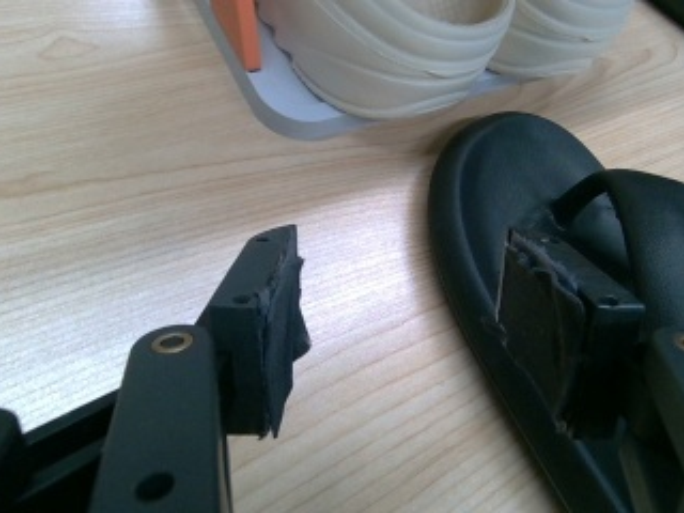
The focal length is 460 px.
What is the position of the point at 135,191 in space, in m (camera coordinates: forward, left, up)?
(0.171, 0.076, 0.024)

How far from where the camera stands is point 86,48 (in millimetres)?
190

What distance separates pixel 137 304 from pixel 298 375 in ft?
0.192

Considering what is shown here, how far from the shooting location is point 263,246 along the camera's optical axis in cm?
9.6

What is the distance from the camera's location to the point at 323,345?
0.549ft

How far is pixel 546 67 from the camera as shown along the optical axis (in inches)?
8.85

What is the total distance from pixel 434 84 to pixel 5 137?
0.158 m

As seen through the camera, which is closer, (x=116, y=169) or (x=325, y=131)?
(x=116, y=169)

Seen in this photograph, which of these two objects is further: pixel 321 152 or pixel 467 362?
pixel 321 152

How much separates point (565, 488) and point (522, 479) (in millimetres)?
15

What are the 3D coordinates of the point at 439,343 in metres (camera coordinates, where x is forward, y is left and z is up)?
(0.181, -0.038, -0.034)

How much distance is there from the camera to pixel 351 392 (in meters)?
0.163

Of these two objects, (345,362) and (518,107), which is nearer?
(345,362)

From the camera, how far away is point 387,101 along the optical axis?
0.185m

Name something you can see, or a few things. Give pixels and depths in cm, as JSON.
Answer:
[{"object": "flip-flop", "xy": [501, 180], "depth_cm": 19.9}]

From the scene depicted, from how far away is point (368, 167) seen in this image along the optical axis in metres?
0.206

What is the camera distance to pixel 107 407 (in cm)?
6.8

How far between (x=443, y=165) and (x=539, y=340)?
0.120m
